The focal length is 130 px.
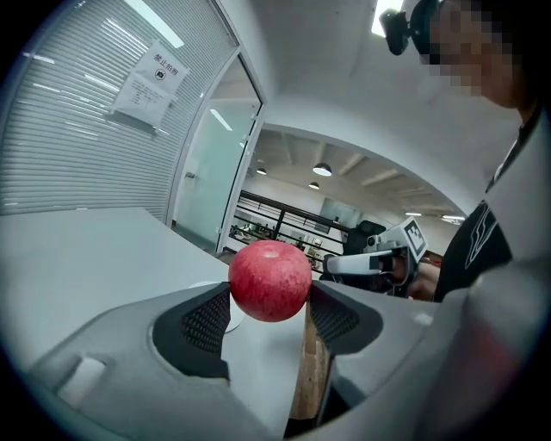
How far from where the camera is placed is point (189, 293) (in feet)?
0.199

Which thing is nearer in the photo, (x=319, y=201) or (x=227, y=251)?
(x=227, y=251)

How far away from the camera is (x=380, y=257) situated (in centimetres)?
15.7

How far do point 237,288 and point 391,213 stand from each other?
683.0 cm

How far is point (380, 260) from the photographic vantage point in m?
0.156

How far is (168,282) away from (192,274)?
77mm

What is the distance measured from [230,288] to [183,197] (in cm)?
241.8

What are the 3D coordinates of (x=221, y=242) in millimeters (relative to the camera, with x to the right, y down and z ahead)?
(-812, 369, 1931)

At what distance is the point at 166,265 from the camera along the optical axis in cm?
31.4

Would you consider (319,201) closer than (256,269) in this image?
No

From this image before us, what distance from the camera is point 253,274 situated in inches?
3.16

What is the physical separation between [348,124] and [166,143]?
2.194 meters

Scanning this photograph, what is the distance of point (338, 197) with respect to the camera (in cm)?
514.8

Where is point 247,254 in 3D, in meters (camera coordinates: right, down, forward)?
(-0.019, 0.026, 0.092)

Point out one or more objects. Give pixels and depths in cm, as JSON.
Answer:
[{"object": "apple", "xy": [269, 280], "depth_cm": 7.8}]

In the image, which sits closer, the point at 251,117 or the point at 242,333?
the point at 242,333

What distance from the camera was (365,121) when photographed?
56.76 inches

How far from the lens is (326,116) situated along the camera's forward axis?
156.5 cm
